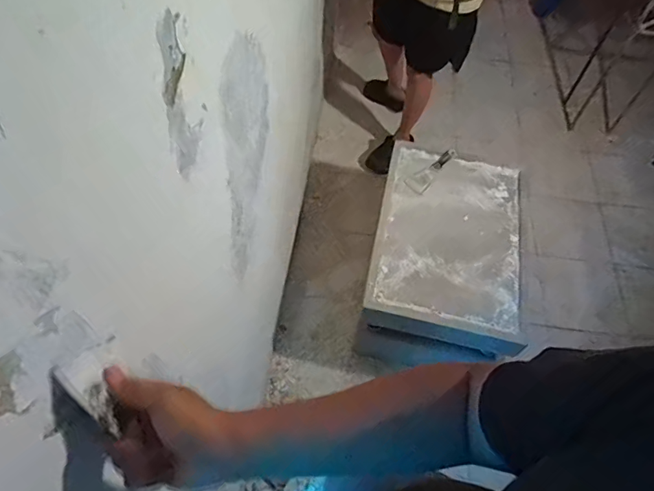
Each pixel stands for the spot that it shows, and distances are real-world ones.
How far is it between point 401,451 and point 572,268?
153.5cm

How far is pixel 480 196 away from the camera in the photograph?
141.1 cm

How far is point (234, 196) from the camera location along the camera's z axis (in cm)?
77.7

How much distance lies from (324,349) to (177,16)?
3.860ft

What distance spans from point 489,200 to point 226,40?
3.332 ft

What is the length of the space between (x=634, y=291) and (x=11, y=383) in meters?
1.866

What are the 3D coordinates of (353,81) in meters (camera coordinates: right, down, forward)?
(0.133, -0.814, 2.263)

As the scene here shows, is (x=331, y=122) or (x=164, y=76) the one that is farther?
(x=331, y=122)

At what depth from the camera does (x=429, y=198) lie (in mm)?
1391

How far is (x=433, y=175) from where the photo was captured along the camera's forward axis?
143.0cm

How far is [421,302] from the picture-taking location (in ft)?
3.972

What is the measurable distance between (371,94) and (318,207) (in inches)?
25.03

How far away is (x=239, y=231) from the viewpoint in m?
0.831

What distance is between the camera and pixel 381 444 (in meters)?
0.387

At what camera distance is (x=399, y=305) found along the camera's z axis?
120.7cm

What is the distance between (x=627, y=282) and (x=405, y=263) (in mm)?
941

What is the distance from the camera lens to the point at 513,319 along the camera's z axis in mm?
1183

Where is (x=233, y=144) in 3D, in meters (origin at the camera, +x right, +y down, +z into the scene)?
(-0.151, -0.164, 0.738)

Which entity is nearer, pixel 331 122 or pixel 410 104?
pixel 410 104

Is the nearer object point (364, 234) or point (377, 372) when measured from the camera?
point (377, 372)

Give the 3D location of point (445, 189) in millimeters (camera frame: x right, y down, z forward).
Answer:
(370, -174, 1420)

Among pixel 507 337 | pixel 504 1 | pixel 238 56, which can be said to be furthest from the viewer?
pixel 504 1

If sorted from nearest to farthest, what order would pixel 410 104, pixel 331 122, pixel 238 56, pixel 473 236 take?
pixel 238 56
pixel 473 236
pixel 410 104
pixel 331 122
